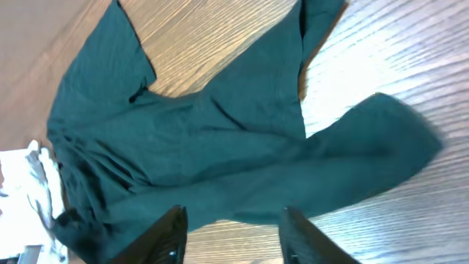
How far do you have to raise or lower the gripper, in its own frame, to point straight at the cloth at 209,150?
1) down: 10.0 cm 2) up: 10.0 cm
1
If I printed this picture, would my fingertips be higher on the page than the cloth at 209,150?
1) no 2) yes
1
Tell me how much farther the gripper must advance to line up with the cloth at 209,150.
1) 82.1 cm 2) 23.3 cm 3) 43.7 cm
2
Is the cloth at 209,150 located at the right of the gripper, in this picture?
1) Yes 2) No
2
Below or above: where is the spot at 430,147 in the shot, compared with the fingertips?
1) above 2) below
1
